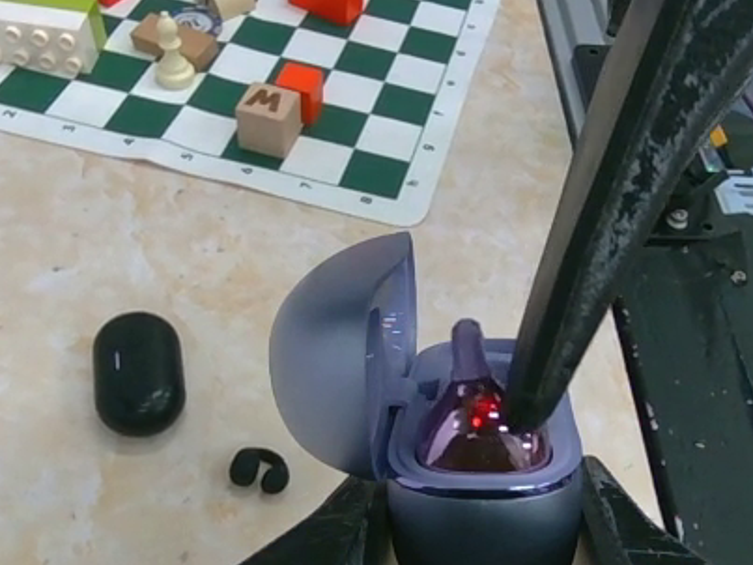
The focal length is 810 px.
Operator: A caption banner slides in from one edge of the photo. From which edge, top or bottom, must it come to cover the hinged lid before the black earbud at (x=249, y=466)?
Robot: top
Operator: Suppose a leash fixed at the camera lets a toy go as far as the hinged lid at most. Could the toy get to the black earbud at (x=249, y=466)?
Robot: no
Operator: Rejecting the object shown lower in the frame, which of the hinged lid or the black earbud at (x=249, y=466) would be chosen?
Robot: the hinged lid
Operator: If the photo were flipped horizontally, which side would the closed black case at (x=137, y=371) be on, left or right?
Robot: right
